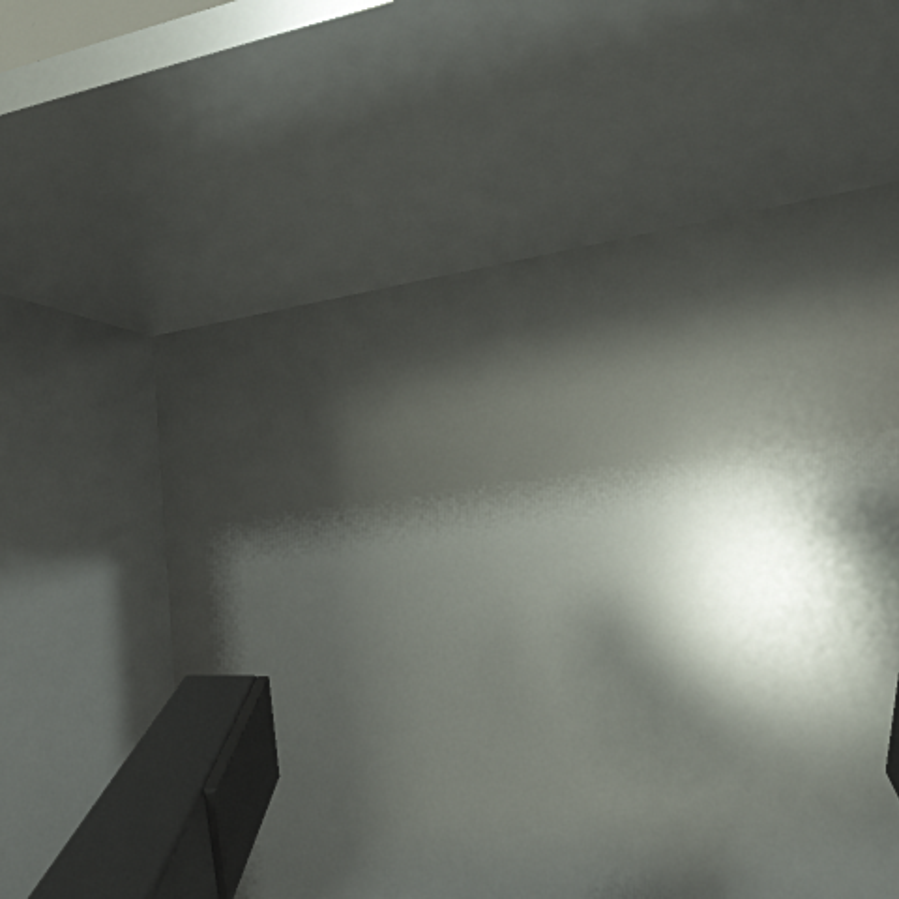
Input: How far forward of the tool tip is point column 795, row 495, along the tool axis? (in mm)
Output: ~49 millimetres
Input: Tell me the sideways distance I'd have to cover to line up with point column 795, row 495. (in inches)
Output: right: 1.2 inches
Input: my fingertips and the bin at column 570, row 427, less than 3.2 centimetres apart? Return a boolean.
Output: false
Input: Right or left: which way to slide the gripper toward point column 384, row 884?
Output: left
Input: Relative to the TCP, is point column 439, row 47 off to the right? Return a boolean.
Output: false
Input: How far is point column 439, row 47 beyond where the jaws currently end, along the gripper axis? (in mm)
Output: ~20 millimetres
